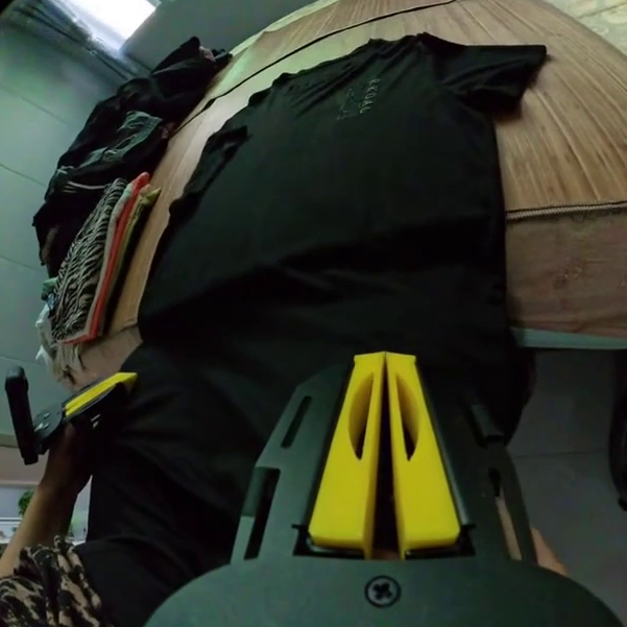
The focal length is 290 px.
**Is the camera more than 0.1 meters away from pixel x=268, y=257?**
Yes.

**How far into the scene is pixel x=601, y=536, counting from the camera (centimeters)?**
Roughly 34.1 centimeters.

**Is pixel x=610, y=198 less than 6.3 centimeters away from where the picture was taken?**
No.

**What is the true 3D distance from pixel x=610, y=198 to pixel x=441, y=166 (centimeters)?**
Roughly 16.8 centimeters.

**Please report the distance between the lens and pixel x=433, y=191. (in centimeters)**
Roughly 25.6 centimeters.

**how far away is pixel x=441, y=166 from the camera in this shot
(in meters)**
Roughly 0.264 meters.

